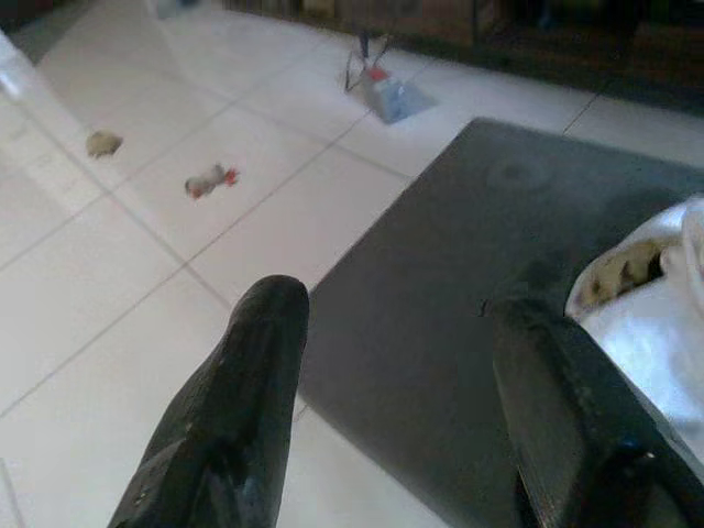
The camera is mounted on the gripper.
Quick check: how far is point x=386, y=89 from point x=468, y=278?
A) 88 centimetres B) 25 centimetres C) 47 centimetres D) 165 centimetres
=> A)
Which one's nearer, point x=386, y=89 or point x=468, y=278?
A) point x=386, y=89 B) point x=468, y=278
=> B)
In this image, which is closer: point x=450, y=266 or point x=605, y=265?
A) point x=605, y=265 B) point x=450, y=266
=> A)
